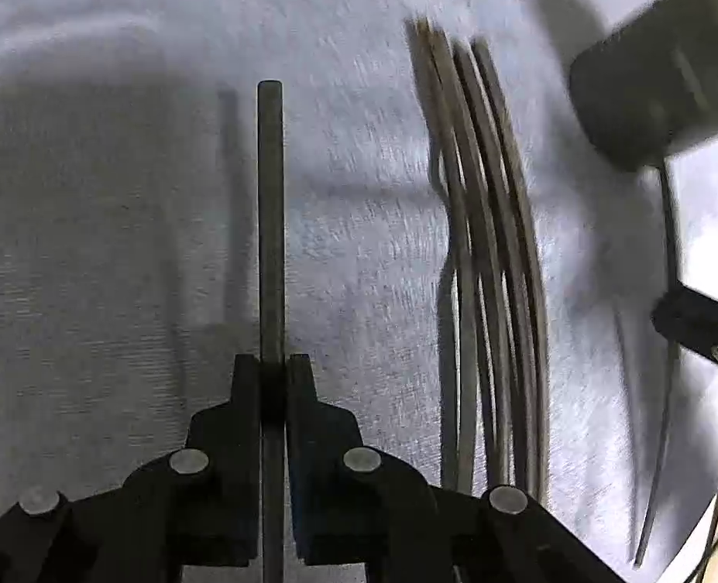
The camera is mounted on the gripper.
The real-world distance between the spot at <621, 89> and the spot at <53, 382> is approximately twenty-seven centimetres.
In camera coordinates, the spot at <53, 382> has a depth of twelve centimetres.
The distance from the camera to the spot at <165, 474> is seven centimetres.
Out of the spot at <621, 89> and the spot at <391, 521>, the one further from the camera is the spot at <621, 89>.
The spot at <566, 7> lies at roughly twenty-four centimetres from the camera.
